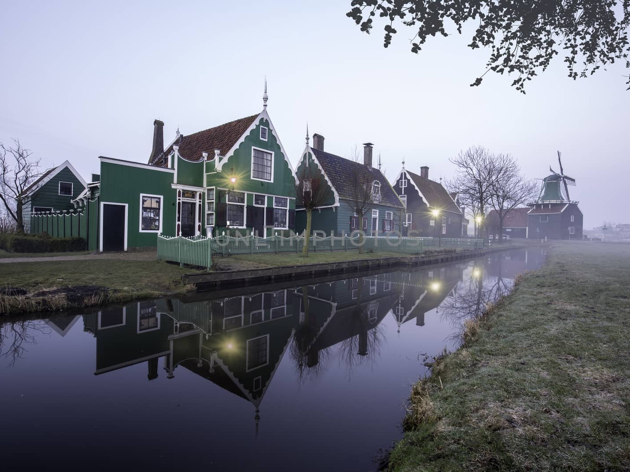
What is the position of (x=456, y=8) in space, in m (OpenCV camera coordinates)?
(2.38, -3.84, 5.68)

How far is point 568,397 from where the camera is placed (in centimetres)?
380

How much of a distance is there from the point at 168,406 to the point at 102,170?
15.2 m

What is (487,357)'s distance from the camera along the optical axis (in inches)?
206

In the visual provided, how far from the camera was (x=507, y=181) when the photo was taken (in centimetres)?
3930

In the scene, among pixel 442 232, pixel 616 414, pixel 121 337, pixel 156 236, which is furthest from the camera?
pixel 442 232

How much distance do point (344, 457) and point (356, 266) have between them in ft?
48.1

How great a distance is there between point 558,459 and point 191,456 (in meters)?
3.34

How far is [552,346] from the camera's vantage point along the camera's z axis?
5444 mm

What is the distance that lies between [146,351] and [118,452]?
2.95 meters

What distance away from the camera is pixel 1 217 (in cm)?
3015

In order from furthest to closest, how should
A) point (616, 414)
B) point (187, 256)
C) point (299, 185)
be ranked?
point (299, 185) → point (187, 256) → point (616, 414)

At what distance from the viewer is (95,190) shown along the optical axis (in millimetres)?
17553

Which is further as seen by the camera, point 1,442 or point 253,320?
point 253,320

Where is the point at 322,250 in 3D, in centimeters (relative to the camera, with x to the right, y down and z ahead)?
(46, 92, 2183)

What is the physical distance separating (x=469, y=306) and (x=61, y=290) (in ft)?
39.0

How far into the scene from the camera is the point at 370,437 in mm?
3775

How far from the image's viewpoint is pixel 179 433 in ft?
12.4

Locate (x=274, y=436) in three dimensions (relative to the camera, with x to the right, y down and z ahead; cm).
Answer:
(-46, 225, 377)

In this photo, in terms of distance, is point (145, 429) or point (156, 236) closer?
point (145, 429)

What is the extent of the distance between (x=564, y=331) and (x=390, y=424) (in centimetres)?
431

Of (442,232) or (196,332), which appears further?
(442,232)

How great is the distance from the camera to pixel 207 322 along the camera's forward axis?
791cm
